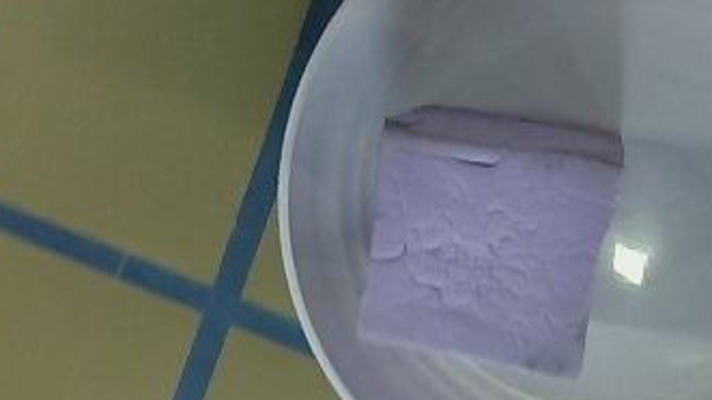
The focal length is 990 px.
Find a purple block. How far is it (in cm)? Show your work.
Position in the image: (493, 205)
Opposite edges: (375, 221), (596, 256)
Size in the image = √((596 − 375)² + (256 − 221)²) = 224 px
Physical size ≈ 5.6 cm
Depth = focal length × physical size / size in the image = 990 × 5.6 / 224 = 24.8 cm
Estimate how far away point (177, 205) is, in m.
0.319
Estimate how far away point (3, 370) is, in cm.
33.4
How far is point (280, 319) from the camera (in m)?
0.324
